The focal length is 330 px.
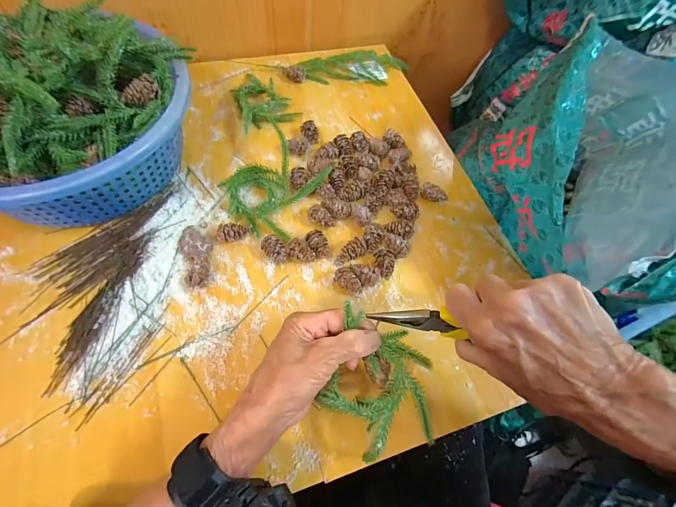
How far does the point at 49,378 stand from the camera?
0.30 metres

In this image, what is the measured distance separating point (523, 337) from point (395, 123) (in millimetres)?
391

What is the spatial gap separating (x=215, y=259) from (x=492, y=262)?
329 mm

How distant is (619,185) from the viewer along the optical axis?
19.59 inches

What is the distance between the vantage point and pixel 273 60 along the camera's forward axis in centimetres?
55.7

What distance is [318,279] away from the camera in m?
0.37

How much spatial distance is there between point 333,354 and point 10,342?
31.5 centimetres

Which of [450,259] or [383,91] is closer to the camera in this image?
[450,259]

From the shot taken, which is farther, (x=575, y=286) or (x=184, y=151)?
(x=184, y=151)

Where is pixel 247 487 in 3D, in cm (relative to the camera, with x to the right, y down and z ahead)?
(-6.6, 17.2, 24.2)

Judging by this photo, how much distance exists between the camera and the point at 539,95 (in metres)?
0.34

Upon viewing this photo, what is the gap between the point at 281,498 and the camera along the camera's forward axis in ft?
0.77

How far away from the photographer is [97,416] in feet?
0.96

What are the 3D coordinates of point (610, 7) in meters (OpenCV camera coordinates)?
(0.382, -0.345, 0.465)

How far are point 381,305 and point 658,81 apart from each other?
0.49 meters

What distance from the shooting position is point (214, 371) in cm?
31.8

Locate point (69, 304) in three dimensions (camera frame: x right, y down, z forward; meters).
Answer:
(-0.272, 0.051, 0.335)

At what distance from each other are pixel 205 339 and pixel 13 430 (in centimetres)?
16.8

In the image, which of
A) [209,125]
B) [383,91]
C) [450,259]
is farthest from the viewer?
[383,91]

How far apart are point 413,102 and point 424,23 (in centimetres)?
21.3

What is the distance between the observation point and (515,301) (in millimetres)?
209

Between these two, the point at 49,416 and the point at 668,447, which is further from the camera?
the point at 49,416

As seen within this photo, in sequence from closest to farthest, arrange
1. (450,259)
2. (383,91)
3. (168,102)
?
(168,102), (450,259), (383,91)
